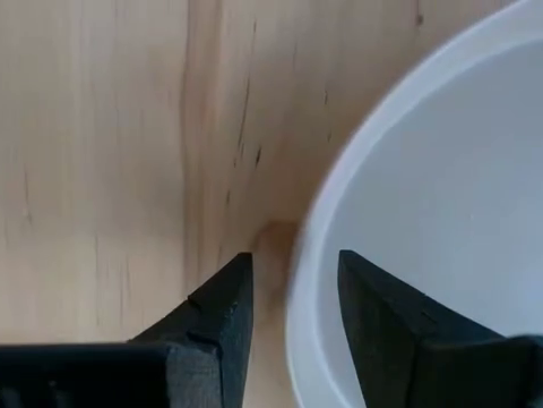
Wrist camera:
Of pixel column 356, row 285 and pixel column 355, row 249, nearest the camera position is pixel column 356, row 285.
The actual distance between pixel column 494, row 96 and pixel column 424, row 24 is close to 3 cm.
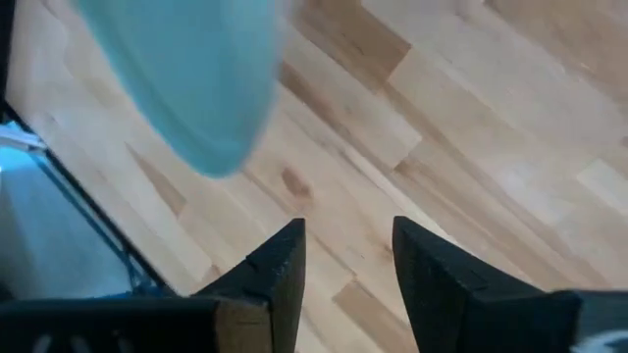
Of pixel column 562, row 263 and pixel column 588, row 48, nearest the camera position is pixel column 588, row 48.
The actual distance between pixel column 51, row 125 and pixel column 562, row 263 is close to 61 cm.
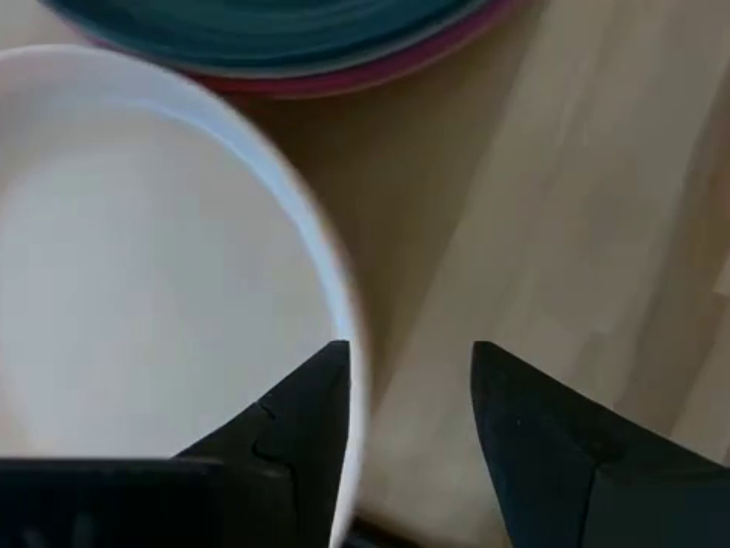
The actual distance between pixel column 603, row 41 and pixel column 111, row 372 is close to 39 cm.
